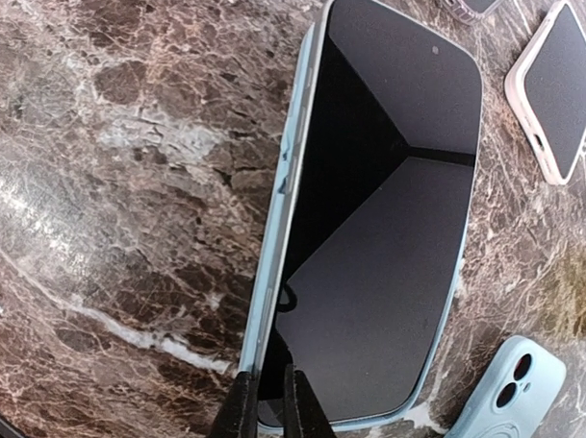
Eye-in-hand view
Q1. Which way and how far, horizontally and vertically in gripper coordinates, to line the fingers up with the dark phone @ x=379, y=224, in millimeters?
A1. 34 mm right; 43 mm up

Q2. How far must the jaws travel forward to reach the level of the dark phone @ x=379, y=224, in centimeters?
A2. 2.6 cm

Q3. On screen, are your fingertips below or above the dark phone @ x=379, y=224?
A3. below

